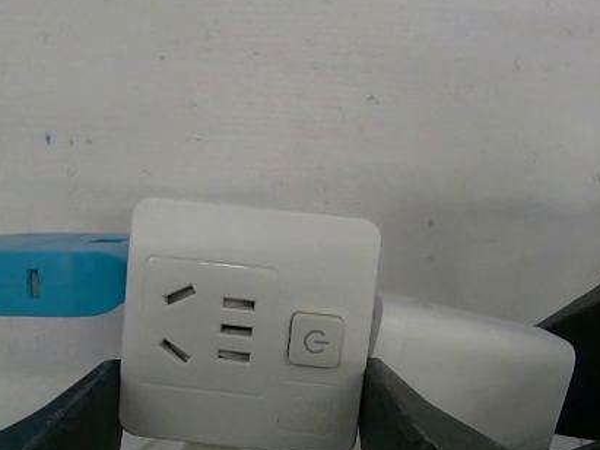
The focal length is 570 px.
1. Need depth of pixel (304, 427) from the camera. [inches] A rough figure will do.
5 inches
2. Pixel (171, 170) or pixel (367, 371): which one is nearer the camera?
pixel (367, 371)
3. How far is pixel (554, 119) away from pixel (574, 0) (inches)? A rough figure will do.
3 inches
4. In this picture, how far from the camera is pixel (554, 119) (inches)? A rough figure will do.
12 inches
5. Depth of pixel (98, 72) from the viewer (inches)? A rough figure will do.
11 inches
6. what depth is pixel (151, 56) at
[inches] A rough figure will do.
11 inches
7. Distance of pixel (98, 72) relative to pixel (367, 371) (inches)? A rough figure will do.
8 inches
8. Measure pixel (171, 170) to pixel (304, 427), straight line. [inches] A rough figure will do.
7 inches
